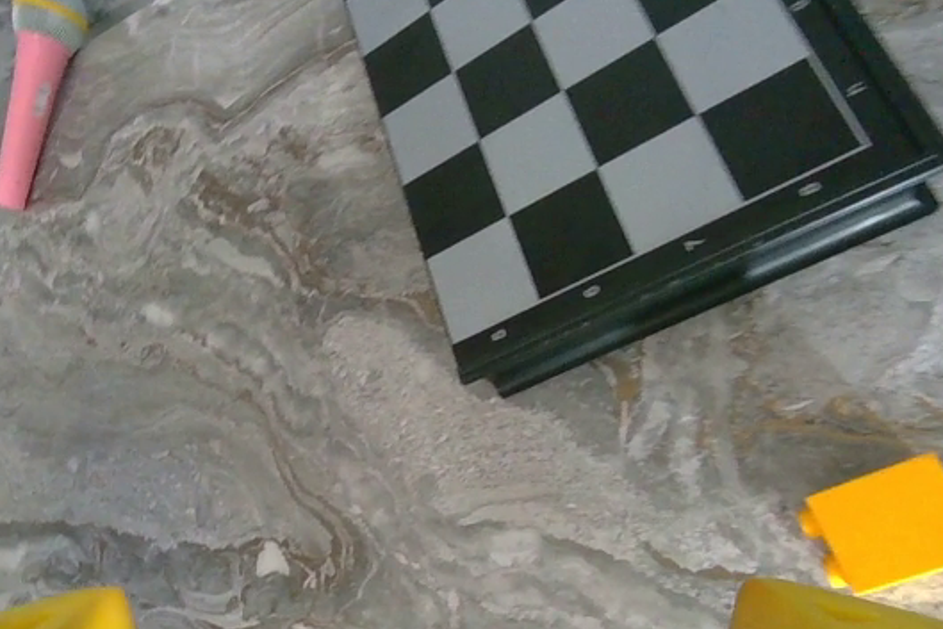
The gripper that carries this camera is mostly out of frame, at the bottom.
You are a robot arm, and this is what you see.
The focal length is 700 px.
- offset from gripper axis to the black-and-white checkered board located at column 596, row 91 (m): 0.067 right; 0.049 up
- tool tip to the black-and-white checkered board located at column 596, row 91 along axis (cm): 22.4
